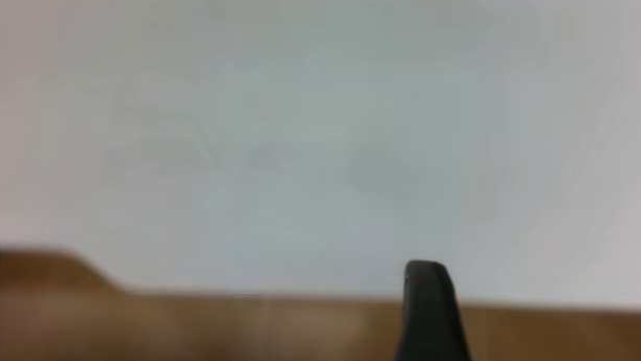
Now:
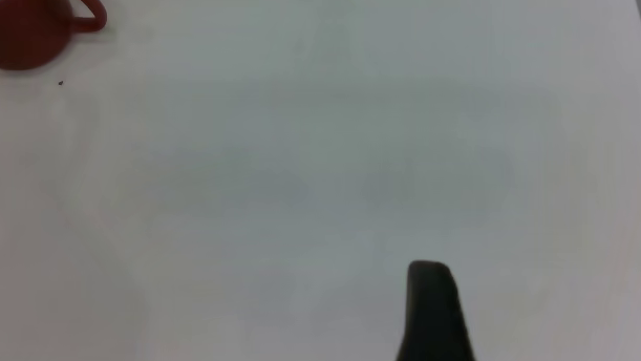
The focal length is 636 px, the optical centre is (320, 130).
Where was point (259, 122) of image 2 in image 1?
out of view
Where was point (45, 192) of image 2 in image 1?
[20, 48]
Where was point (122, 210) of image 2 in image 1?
[106, 70]
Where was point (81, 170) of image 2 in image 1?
[57, 23]
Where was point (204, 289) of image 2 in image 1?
[200, 156]
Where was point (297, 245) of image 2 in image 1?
[299, 111]
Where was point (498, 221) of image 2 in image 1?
[518, 88]
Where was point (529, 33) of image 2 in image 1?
out of view
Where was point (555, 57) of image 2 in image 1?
out of view
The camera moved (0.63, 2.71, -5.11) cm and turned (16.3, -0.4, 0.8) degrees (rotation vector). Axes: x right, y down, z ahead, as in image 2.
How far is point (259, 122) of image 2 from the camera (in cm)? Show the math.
In image 1: out of view, so can't triangulate
Depth by eye ≈ 55.4 cm
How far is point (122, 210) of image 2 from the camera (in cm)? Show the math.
In image 1: (106, 70)
Lens distortion: small
Without the rotation = (106, 70) rotated by (-16.3, 0.4, -0.8) degrees = (108, 256)
Shift in y = 256 − 210 = 46 px
Pixels from centre = 256 − 130 = 126 px
Depth = (focal length × move down − pixels from centre × move ahead) ÷ shift = (636 × 2.71 − 126 × (-5.11)) ÷ 46 = (1723.56 − (-643.86)) ÷ 46 = 2367.42 ÷ 46 = 51.5 cm
